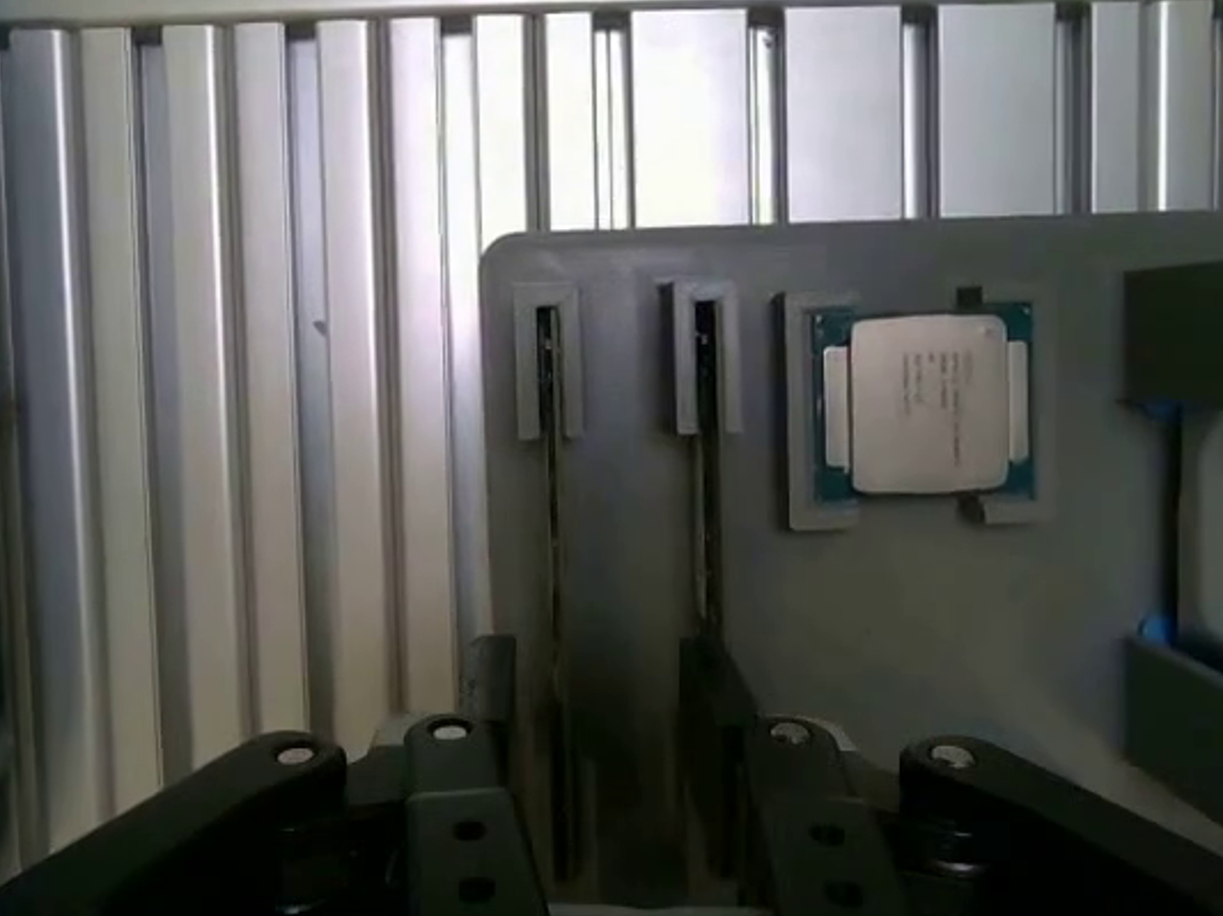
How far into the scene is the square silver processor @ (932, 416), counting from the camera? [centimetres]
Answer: 21.3 centimetres
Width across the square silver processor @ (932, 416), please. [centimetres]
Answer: 4.4 centimetres
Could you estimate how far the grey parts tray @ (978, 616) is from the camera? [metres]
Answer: 0.229 metres
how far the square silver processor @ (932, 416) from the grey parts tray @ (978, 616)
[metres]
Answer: 0.057 metres
